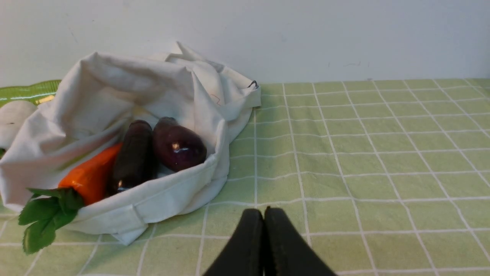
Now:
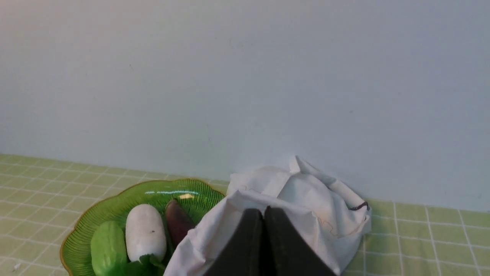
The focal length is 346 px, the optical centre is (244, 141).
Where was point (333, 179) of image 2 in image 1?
[221, 66]
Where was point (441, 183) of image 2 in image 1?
[323, 52]
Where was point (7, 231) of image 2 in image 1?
out of view
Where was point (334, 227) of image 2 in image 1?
[220, 98]
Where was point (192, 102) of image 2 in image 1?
out of view
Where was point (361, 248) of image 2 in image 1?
[252, 121]
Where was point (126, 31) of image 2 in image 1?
out of view
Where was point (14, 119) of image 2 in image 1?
out of view
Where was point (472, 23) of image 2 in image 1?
out of view
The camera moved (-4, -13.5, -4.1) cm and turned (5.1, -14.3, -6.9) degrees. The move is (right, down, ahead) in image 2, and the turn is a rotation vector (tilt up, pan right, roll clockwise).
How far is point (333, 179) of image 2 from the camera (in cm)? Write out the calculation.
Same point in image 1: (221, 66)
Lens distortion: small
Without the rotation = (221, 66) rotated by (-5.1, 14.3, 6.9) degrees = (315, 100)
Parallax in y = 100 - 179 = -79 px
Pixels from centre = 100 - 141 = -41 px
Depth = (focal length * move down - pixels from centre * move ahead) / parallax = (346 * (-13.5) - (-41) * (-4.1)) / (-79) = (-4671 - 168.1) / (-79) = -4839.1 / (-79) = 61.3 cm
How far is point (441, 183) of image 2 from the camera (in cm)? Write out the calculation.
Same point in image 1: (323, 52)
Lens distortion: small
Without the rotation = (323, 52) rotated by (-5.1, 14.3, 6.9) degrees = (428, 94)
Parallax in y = 94 - 183 = -89 px
Pixels from centre = 94 - 141 = -47 px
Depth = (focal length * move down - pixels from centre * move ahead) / parallax = (346 * (-13.5) - (-47) * (-4.1)) / (-89) = (-4671 - 192.7) / (-89) = -4863.7 / (-89) = 54.6 cm
